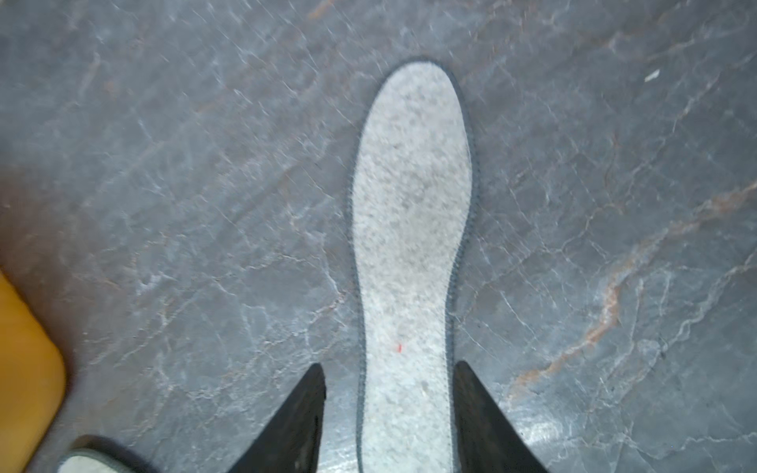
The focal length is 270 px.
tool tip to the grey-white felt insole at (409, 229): 3.4 inches
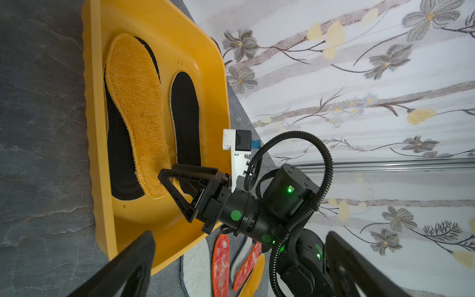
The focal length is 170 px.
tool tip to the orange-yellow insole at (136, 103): 9.2 inches
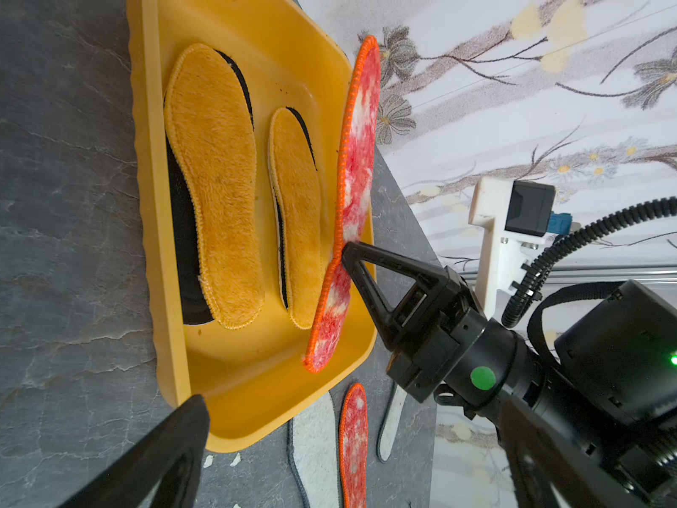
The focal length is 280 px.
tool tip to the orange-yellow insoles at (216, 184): 8.1 inches
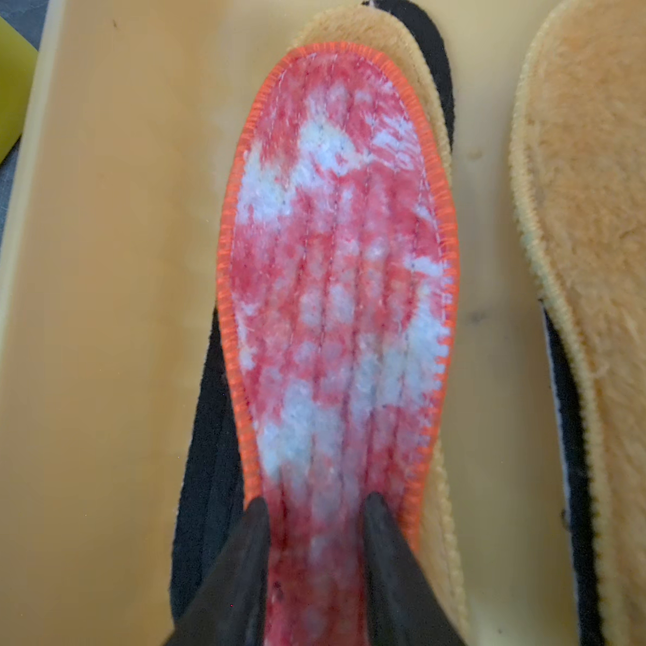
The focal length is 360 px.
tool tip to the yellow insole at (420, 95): 4.8 inches
